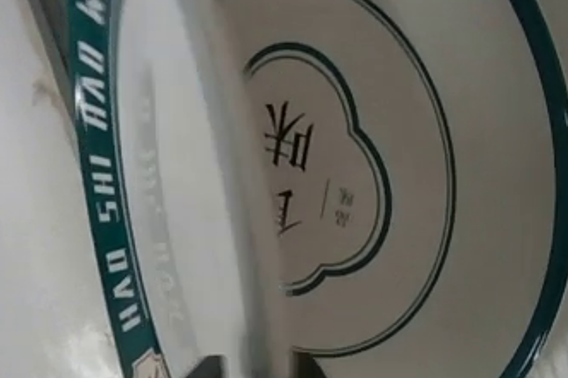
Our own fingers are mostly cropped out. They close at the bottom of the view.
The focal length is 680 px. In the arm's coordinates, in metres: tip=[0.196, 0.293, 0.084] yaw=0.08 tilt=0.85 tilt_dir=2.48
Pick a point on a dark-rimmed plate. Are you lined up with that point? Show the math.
Dark-rimmed plate: pixel (450, 124)
Spot straight below the gripper: (408, 289)
Error right in the picture ≈ 0.011 m
Error up in the picture ≈ 0.048 m
Picture right, in the arm's axes = (cos(yaw), sin(yaw)) = (cos(0.08), sin(0.08)) = (0.997, 0.080)
Picture up, in the arm's axes = (-sin(yaw), cos(yaw)) = (-0.080, 0.997)
Move = error right × picture right + error up × picture up = 0.011 × (0.997, 0.080) + 0.048 × (-0.080, 0.997) = (0.007, 0.049) m
Target = tip + move = (0.196, 0.293) + (0.007, 0.049) = (0.203, 0.342) m
Length of the move = √(0.007² + 0.049²) = 0.049 m
Lined up (within 0.02 m)? 0.049 ≥ 0.02, so no
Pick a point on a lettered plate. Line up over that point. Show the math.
Lettered plate: pixel (136, 211)
Spot straight below the gripper: (408, 289)
Error right in the picture ≈ -0.102 m
Error up in the picture ≈ 0.012 m
Picture right, in the arm's axes = (cos(yaw), sin(yaw)) = (cos(0.08), sin(0.08)) = (0.997, 0.080)
Picture up, in the arm's axes = (-sin(yaw), cos(yaw)) = (-0.080, 0.997)
Move = error right × picture right + error up × picture up = -0.102 × (0.997, 0.080) + 0.012 × (-0.080, 0.997) = (-0.103, 0.004) m
Target = tip + move = (0.196, 0.293) + (-0.103, 0.004) = (0.093, 0.297) m
Length of the move = √((-0.103)² + 0.004²) = 0.103 m
Lined up before moving (within 0.02 m)? 0.103 ≥ 0.02, so no
